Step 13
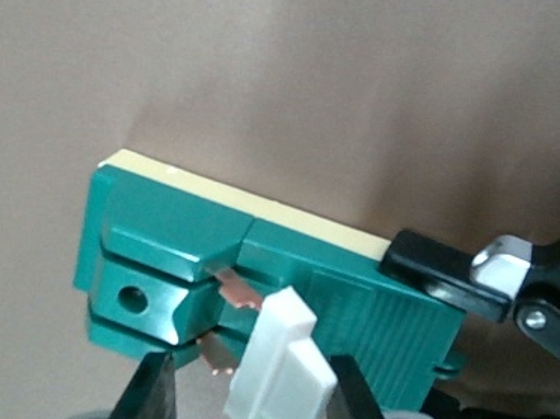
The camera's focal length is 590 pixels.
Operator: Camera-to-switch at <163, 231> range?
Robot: roughly 0.159 m
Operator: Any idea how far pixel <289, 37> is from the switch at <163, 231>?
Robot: roughly 0.070 m
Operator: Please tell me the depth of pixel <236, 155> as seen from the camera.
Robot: roughly 0.192 m
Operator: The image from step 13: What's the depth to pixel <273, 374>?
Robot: roughly 0.145 m
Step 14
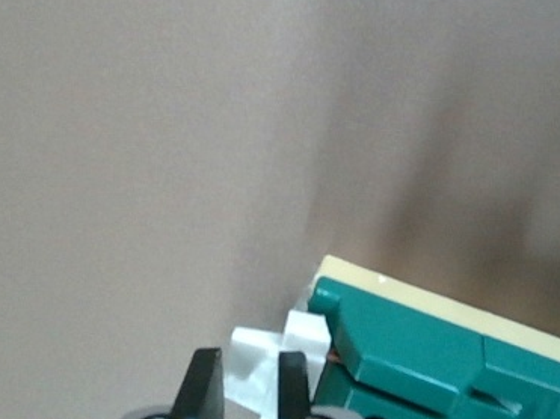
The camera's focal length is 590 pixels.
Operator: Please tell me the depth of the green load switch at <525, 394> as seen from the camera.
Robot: roughly 0.160 m
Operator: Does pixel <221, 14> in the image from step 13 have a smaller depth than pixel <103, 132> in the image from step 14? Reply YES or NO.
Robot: YES
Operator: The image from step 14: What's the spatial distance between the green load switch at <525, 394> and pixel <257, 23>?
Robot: roughly 0.131 m
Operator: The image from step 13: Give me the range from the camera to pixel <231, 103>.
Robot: roughly 0.186 m
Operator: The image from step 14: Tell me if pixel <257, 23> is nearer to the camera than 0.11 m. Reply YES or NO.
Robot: NO
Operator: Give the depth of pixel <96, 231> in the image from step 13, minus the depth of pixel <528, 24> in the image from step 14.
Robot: 0.026 m
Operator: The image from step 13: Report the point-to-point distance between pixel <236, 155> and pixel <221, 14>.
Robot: roughly 0.045 m
